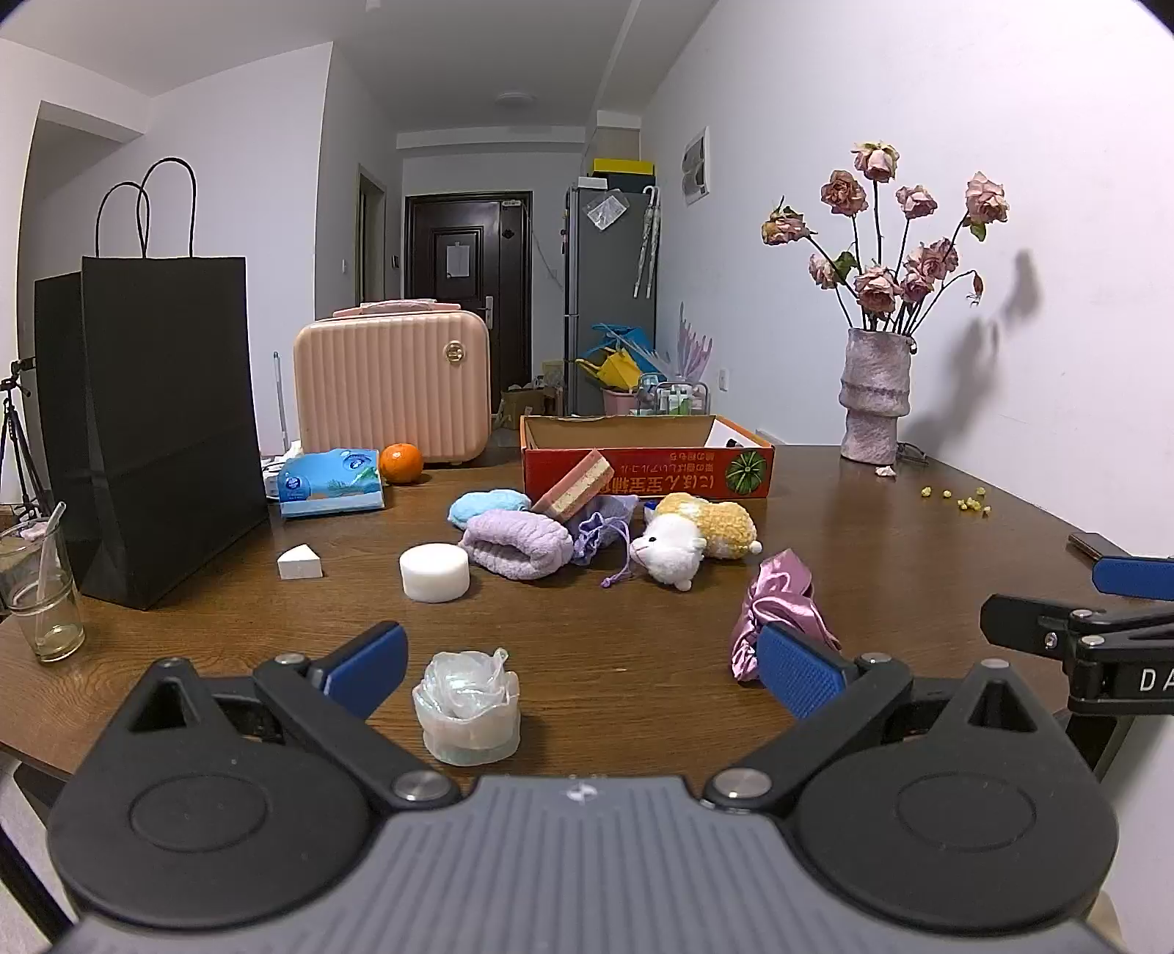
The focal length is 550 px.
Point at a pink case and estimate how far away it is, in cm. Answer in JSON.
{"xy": [393, 383], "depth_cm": 77.1}
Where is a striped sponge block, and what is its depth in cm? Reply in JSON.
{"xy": [575, 491], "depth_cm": 51.3}
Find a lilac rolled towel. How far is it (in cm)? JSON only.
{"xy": [515, 543], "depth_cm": 47.1}
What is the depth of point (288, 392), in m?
2.733
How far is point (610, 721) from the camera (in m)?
0.315
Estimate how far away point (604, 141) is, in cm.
348.8
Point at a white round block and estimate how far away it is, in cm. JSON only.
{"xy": [434, 574], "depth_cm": 43.9}
